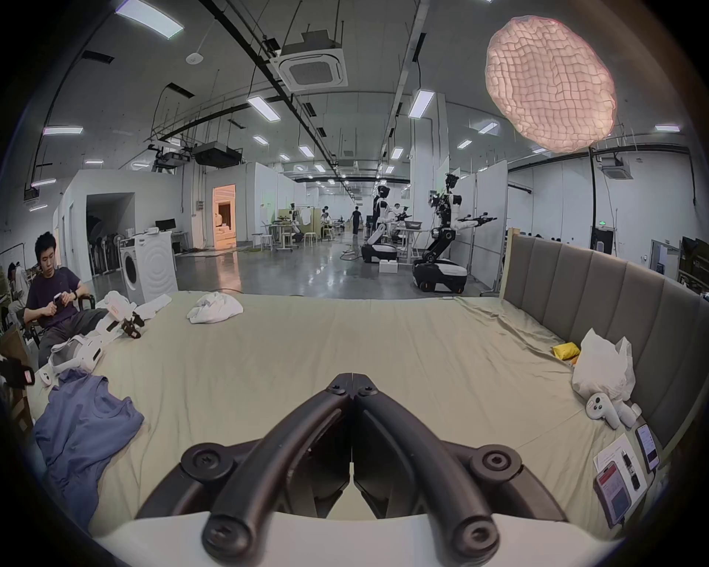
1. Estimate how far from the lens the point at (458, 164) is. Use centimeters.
around 579.6 cm
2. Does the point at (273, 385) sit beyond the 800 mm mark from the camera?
no
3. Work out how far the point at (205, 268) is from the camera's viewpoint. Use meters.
around 3.838 m
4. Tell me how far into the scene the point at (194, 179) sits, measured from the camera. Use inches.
around 199.3 in
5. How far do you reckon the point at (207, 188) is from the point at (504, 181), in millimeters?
around 8116 mm
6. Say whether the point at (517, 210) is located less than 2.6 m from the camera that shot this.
no
